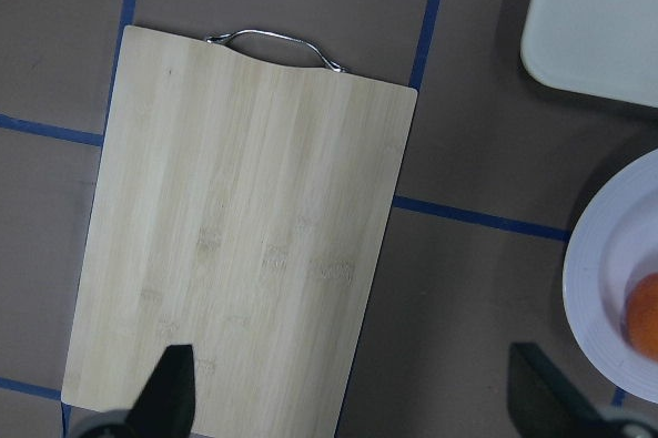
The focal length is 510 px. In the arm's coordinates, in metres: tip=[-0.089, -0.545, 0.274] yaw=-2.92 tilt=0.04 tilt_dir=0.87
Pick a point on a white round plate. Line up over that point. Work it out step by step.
White round plate: at (613, 248)
Going straight down, the gripper lands at: (331, 203)
Error right in the image ≈ 0.231 m
Error up in the image ≈ -0.040 m
Image right, in the arm's axes = (cos(yaw), sin(yaw)) = (cos(-2.92), sin(-2.92)) = (-0.976, -0.220)
Image up, in the arm's axes = (-sin(yaw), cos(yaw)) = (0.220, -0.976)
Move = error right × image right + error up × image up = 0.231 × (-0.976, -0.220) + (-0.040) × (0.220, -0.976) = (-0.234, -0.012) m
Goal = tip + move = (-0.089, -0.545) + (-0.234, -0.012) = (-0.323, -0.557) m
Distance to move = √((-0.234)² + (-0.012)²) = 0.234 m
Lined up before moving (within 0.02 m)? 0.234 ≥ 0.02, so no
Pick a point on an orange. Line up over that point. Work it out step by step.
Orange: at (643, 304)
Going straight down, the gripper lands at: (331, 203)
Error right in the image ≈ 0.255 m
Error up in the image ≈ -0.085 m
Image right, in the arm's axes = (cos(yaw), sin(yaw)) = (cos(-2.92), sin(-2.92)) = (-0.976, -0.220)
Image up, in the arm's axes = (-sin(yaw), cos(yaw)) = (0.220, -0.976)
Move = error right × image right + error up × image up = 0.255 × (-0.976, -0.220) + (-0.085) × (0.220, -0.976) = (-0.268, 0.027) m
Goal = tip + move = (-0.089, -0.545) + (-0.268, 0.027) = (-0.357, -0.518) m
Distance to move = √((-0.268)² + 0.027²) = 0.269 m
Lined up before moving (within 0.02 m)? 0.269 ≥ 0.02, so no
